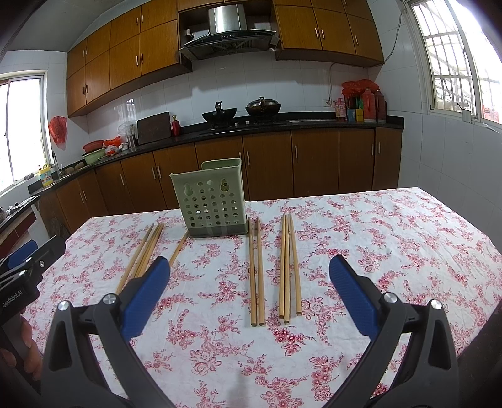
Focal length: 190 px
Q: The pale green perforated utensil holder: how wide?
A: roughly 133 millimeters
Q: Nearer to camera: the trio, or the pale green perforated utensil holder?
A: the trio
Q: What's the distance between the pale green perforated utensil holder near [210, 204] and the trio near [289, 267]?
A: roughly 188 millimeters
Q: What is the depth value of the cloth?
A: roughly 278 millimeters
